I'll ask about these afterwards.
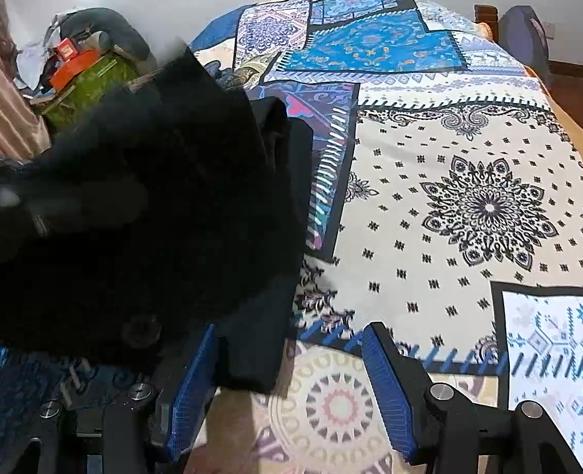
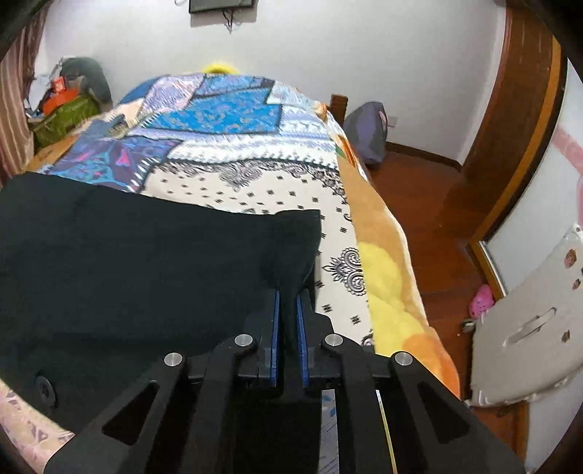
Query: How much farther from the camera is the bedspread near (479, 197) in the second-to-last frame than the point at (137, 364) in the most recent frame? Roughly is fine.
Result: 102 mm
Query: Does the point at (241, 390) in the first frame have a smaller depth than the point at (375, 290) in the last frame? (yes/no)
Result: yes
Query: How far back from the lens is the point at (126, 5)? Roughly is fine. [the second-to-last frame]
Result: 1201 mm
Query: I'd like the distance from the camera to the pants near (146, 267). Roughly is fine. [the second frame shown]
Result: 141 mm
